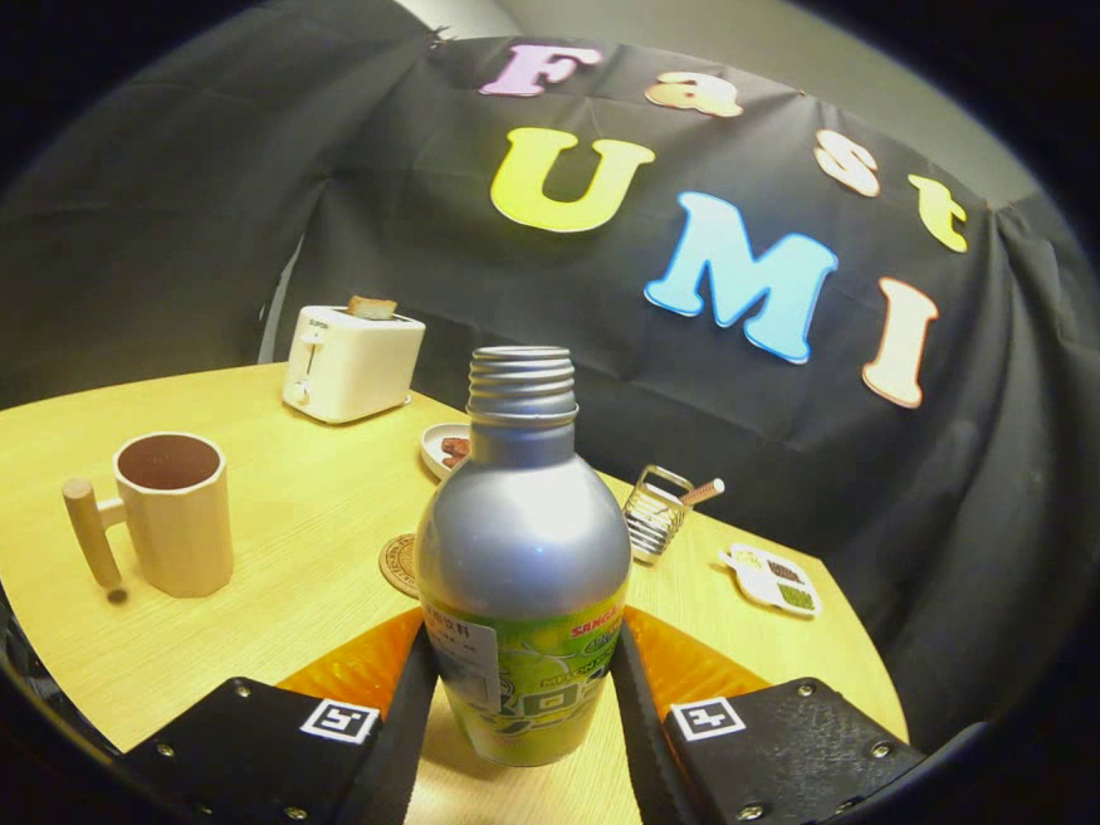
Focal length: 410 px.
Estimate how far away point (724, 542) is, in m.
0.552
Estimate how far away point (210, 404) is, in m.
0.496
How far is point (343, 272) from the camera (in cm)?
89.0
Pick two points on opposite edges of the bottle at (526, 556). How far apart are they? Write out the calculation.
True span ~ 5.6 cm
Endpoints: (416, 556), (629, 556)
Span in the image = 629 - 416 = 213 px
